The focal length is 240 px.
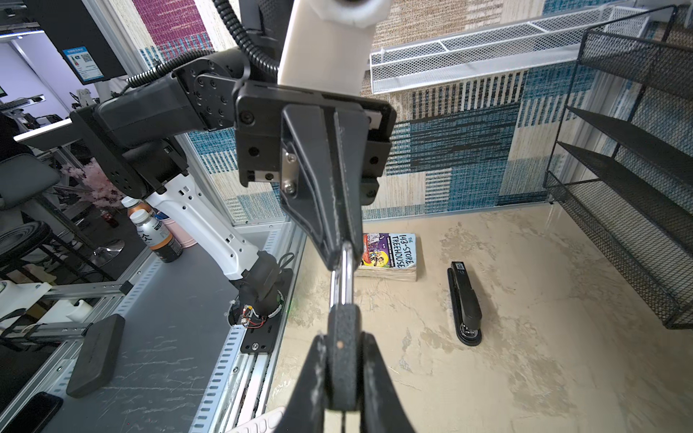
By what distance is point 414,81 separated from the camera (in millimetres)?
497

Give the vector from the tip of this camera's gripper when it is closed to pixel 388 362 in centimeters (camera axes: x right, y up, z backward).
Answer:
(8.4, -20.1, -34.6)

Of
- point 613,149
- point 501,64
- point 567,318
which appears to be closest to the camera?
point 567,318

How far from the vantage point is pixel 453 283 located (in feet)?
1.682

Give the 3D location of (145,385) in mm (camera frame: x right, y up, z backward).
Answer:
(-398, -326, -492)

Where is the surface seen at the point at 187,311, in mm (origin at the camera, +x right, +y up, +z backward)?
(-387, -230, -608)

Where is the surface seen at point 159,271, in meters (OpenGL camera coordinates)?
(-0.555, -0.164, -0.738)

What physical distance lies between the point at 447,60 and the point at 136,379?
0.887m

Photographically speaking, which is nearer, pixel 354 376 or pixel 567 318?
pixel 354 376

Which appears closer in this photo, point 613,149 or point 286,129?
point 286,129

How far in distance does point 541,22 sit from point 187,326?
955mm

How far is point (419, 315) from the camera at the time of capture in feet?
1.617

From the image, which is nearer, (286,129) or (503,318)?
(286,129)

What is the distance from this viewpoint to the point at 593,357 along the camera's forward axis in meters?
0.387

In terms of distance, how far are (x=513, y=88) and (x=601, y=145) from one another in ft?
0.759

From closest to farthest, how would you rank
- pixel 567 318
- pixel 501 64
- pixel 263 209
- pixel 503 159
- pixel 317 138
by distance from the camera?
1. pixel 317 138
2. pixel 567 318
3. pixel 501 64
4. pixel 503 159
5. pixel 263 209

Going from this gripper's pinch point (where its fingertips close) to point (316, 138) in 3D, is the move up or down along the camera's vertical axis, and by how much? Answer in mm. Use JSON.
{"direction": "up", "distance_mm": 86}

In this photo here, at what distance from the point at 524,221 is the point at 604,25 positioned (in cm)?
37.8

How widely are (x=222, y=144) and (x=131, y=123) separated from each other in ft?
1.398

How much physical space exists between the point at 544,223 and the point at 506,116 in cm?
26.3

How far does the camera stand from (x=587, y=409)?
346mm

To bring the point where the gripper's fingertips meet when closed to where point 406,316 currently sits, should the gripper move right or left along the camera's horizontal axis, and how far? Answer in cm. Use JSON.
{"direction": "right", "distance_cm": 13.1}

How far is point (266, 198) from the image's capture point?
788 millimetres

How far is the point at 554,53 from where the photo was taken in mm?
460

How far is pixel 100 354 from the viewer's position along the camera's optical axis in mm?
528

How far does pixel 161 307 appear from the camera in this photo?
634 millimetres

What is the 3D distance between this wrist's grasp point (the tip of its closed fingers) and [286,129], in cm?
10.2
